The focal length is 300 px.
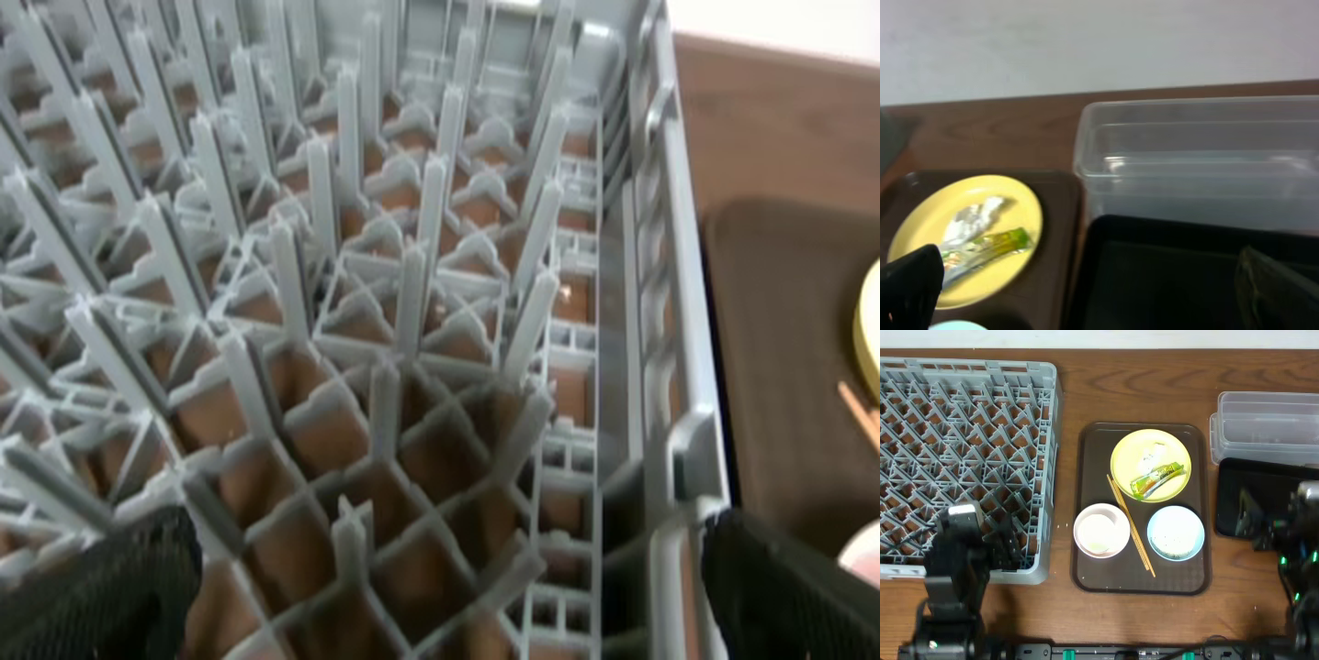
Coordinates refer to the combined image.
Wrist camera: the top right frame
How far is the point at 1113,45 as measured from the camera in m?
0.535

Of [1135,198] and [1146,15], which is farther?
[1146,15]

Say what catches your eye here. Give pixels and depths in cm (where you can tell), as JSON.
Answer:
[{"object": "plate", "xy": [1023, 206], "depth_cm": 39.5}, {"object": "black tray", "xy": [1162, 274], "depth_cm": 32.2}, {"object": "clear tub", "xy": [1225, 165]}]

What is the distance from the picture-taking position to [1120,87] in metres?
0.594

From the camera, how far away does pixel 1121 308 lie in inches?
11.84

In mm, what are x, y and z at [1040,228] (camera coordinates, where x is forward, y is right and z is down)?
(361, -72, 78)

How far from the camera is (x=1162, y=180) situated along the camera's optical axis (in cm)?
29.8

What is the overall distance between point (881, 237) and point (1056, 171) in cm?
25.1

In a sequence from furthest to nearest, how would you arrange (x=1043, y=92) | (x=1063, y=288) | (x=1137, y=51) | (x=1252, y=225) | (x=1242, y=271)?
(x=1043, y=92)
(x=1137, y=51)
(x=1252, y=225)
(x=1063, y=288)
(x=1242, y=271)

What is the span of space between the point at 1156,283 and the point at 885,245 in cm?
34.7

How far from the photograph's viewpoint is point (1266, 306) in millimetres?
84

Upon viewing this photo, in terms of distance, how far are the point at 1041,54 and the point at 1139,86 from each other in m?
0.201

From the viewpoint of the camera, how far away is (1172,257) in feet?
1.102

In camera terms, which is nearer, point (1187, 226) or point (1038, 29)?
point (1187, 226)

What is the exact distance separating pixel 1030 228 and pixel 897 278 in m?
0.308

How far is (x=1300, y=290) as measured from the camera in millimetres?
72

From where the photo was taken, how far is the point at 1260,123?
38.2 centimetres

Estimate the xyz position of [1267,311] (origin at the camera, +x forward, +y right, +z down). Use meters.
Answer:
(0.084, 0.047, 0.041)
